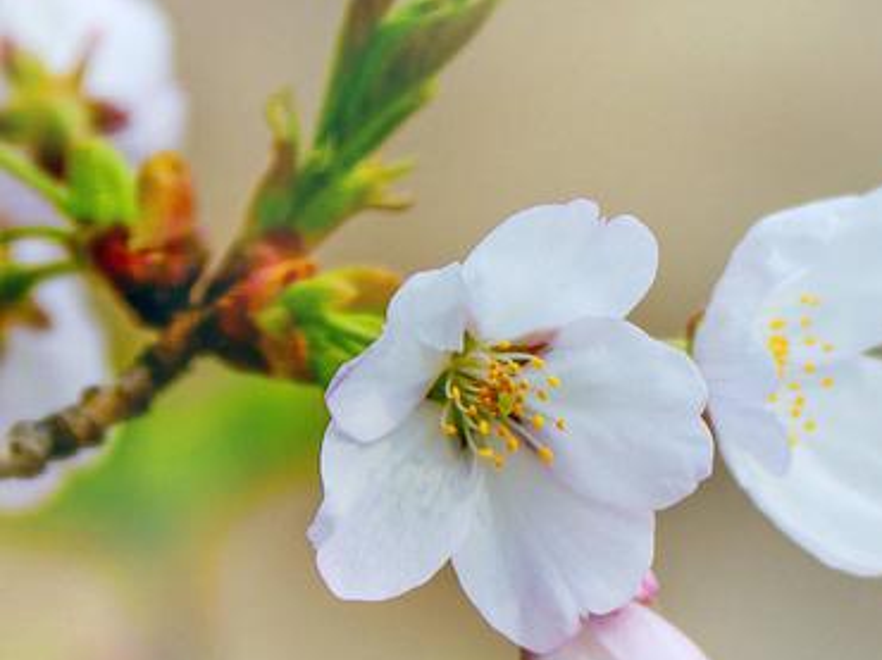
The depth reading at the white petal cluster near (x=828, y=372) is 0.214 metres.
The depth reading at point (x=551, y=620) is 0.179 metres.
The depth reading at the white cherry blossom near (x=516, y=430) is 0.189 metres.
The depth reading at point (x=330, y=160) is 0.190 metres.
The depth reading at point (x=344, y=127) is 0.190 metres.
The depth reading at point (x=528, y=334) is 0.188 metres.
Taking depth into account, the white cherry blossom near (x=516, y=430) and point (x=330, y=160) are 0.024 metres apart.
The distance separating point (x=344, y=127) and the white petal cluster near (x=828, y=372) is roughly 0.046 metres.
